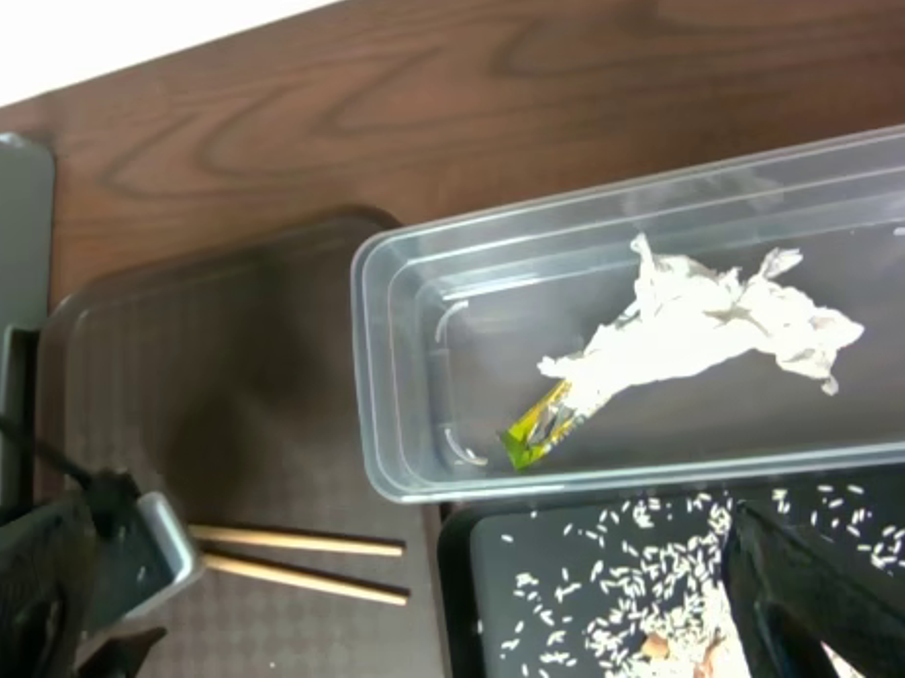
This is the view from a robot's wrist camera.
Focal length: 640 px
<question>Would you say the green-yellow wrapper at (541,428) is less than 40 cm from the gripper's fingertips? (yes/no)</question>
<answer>yes</answer>
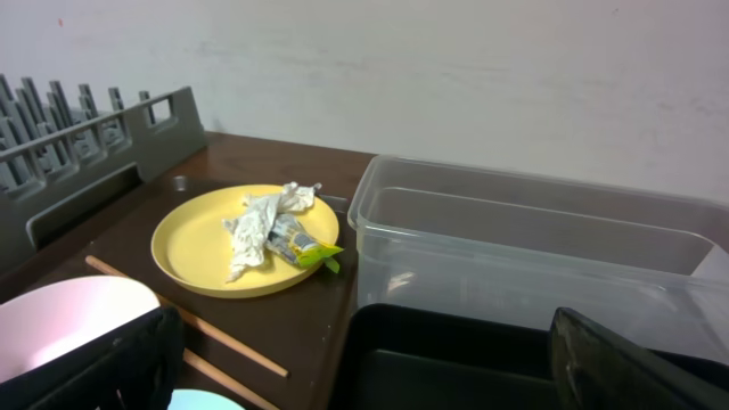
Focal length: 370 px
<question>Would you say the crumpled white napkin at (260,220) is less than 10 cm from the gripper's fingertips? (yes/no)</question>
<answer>no</answer>
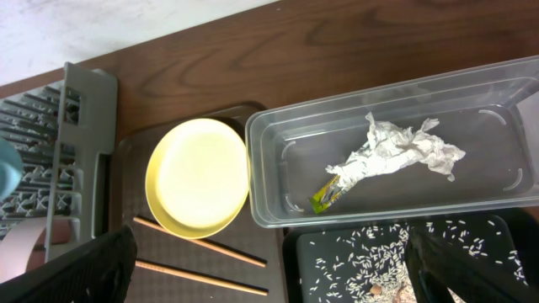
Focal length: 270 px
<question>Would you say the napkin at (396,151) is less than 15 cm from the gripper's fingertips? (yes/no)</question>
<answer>no</answer>
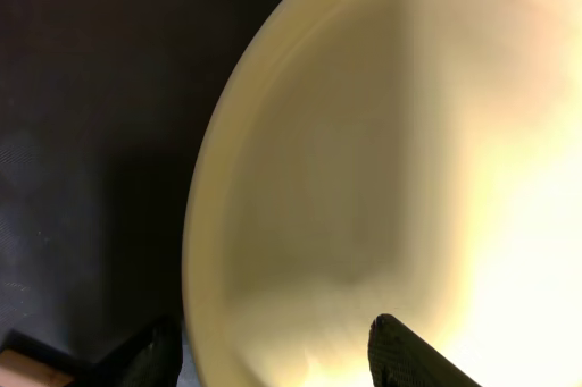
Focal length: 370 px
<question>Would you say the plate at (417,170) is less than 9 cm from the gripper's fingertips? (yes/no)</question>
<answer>yes</answer>
